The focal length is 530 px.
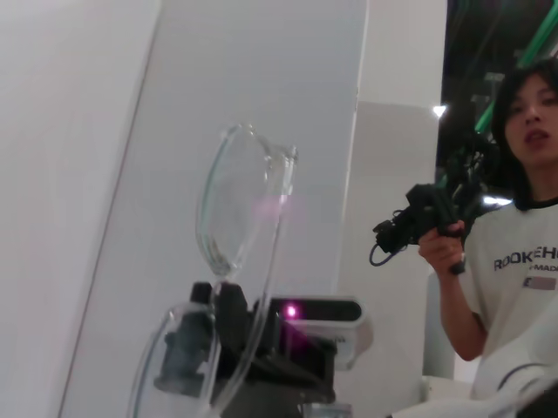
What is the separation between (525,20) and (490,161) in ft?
11.624

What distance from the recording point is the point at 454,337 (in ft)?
3.689

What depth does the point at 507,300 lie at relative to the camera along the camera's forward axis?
3.533 ft

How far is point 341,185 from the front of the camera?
0.907 meters

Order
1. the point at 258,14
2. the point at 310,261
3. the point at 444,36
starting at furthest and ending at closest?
1. the point at 444,36
2. the point at 258,14
3. the point at 310,261

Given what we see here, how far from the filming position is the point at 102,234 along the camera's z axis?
0.880 m

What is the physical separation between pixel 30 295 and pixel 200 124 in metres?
0.406

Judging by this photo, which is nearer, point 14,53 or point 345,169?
point 14,53

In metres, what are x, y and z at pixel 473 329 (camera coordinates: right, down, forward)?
(0.418, 0.247, 1.115)

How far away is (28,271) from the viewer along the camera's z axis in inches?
26.74

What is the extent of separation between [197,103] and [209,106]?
2.3 cm

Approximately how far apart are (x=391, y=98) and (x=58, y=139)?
1.668 meters

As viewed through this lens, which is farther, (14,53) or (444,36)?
(444,36)

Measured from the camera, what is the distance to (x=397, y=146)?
2086mm

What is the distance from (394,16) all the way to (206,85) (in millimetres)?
1576

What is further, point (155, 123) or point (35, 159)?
point (155, 123)

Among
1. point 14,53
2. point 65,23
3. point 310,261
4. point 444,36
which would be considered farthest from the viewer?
point 444,36

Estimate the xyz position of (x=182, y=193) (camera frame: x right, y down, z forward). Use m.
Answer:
(-0.154, -0.030, 0.904)

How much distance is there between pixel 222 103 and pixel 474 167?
0.766m

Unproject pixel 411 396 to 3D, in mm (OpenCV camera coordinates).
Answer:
(463, 625, 1799)

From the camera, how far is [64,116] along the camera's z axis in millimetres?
718

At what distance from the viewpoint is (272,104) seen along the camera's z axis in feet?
3.119

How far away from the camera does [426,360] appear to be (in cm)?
202.9
